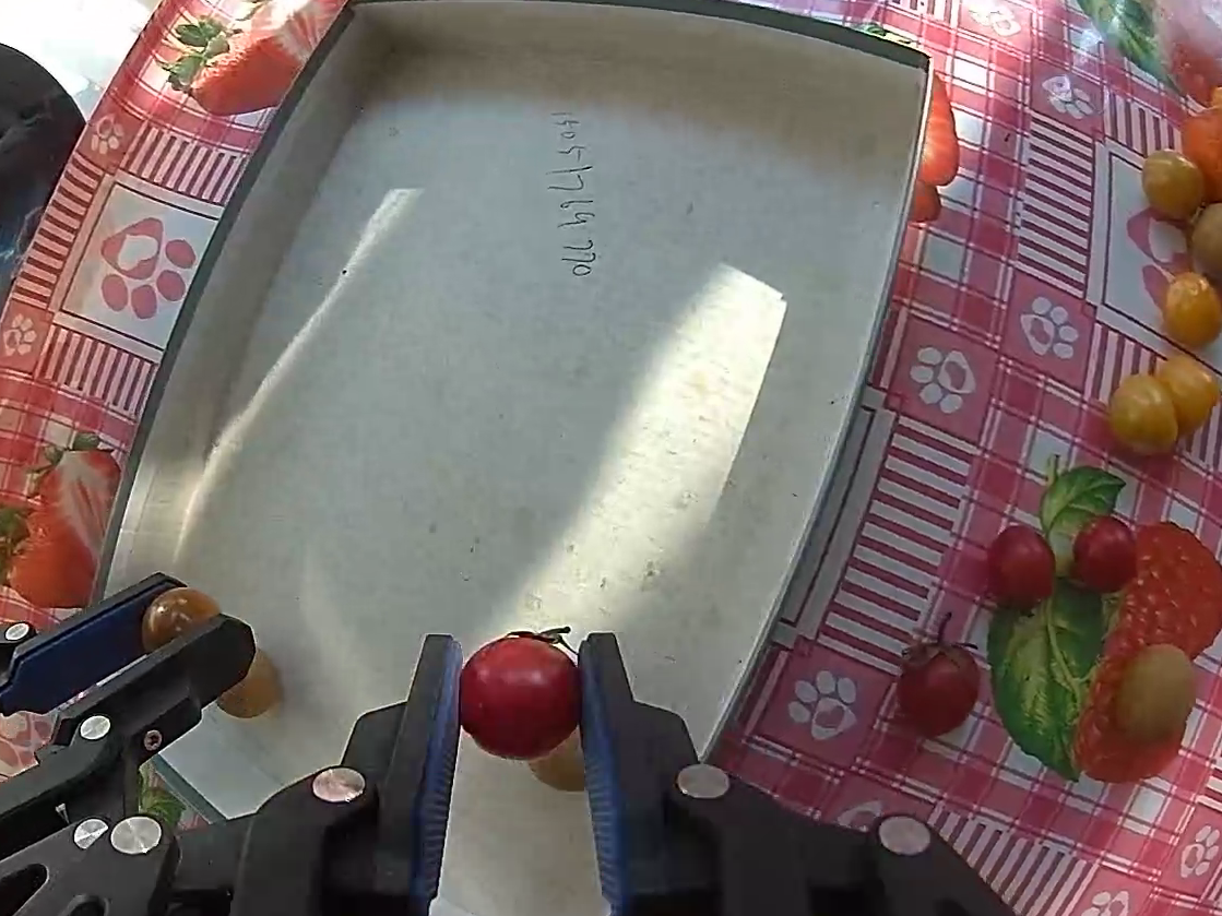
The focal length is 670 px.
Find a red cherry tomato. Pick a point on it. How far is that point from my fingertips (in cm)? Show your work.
Where the fingertips would meet: at (520, 672), depth ~ 12.9 cm
Red cherry tomato: at (519, 693), depth ~ 10.9 cm
Ahead = object depth - fingertip depth = 10.9 - 12.9 = -2.0 cm
Right of the fingertips ~ 0.0 cm
Down from the fingertips ~ -0.2 cm
Straight-line distance = sqrt(ahead**2 + right**2 + down**2) = sqrt((-2.0)**2 + 0.0**2 + (-0.2)**2) = 2.0 cm
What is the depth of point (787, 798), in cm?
15.9
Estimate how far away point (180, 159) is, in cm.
25.2
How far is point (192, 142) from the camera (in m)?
0.252
